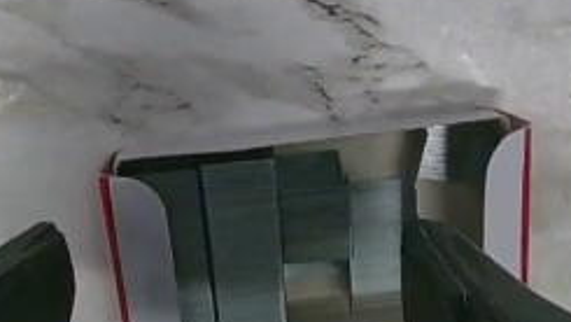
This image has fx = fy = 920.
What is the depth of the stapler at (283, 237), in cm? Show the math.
Real size: about 7.6 cm
Endpoints: (112, 261), (527, 204)
Size in the image = sqrt((527 - 112)^2 + (261 - 204)^2) = 419 px
Distance from the camera = focal length * real size / size in the image = 920 * 7.6 / 419 = 16.7 cm
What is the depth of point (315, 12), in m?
0.15
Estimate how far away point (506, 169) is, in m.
0.16
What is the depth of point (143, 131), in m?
0.16
